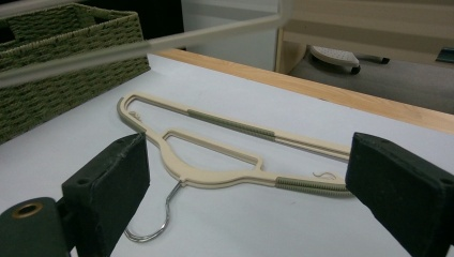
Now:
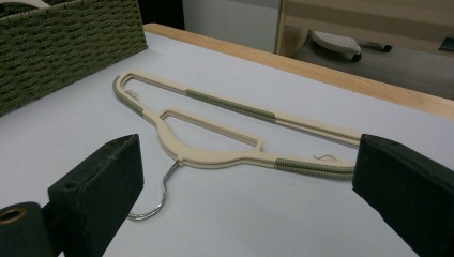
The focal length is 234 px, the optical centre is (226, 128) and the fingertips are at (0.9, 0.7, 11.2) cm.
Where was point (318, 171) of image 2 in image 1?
[318, 189]
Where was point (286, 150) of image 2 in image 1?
[286, 168]
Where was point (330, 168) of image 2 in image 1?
[329, 186]
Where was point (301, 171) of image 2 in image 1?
[301, 190]
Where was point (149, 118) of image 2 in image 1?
[152, 139]
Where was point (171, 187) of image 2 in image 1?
[174, 208]
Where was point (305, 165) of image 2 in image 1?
[305, 183]
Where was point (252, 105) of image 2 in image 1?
[252, 124]
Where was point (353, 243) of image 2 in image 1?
out of view
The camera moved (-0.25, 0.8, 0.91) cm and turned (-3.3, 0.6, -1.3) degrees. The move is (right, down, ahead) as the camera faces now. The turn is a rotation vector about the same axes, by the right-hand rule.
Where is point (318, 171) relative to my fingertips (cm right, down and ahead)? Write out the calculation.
In image 1: (318, 189)
Lens distortion: small
With the camera's turn undone = (318, 189) rotated by (3.3, -0.6, 1.3) degrees = (313, 177)
Disparity in y = 177 - 171 = 6 px, too small to triangulate
Depth by eye: about 25.7 cm
Right of the camera = (x - centre x) * depth / focal length = (318 - 226) * 25.7 / 234 = 10.1 cm
Down from the camera = (y - centre y) * depth / focal length = (171 - 128) * 25.7 / 234 = 4.7 cm
From the fingertips = (right, down, depth) - fingertips = (10.1, 4.7, 25.7) - (0.9, 0.7, 11.2) = (9.2, 4.0, 14.5) cm
Between the fingers? no
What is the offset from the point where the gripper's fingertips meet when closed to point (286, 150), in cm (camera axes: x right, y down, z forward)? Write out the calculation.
In image 1: (286, 168)
Lens distortion: small
With the camera's turn undone = (286, 168) rotated by (3.3, -0.6, 1.3) degrees = (282, 155)
Disparity in y = 155 - 150 = 5 px, too small to triangulate
Depth by eye: about 28.7 cm
Right of the camera = (x - centre x) * depth / focal length = (286 - 226) * 28.7 / 234 = 7.4 cm
Down from the camera = (y - centre y) * depth / focal length = (150 - 128) * 28.7 / 234 = 2.7 cm
From the fingertips = (right, down, depth) - fingertips = (7.4, 2.7, 28.7) - (0.9, 0.7, 11.2) = (6.5, 2.0, 17.5) cm
Between the fingers? no
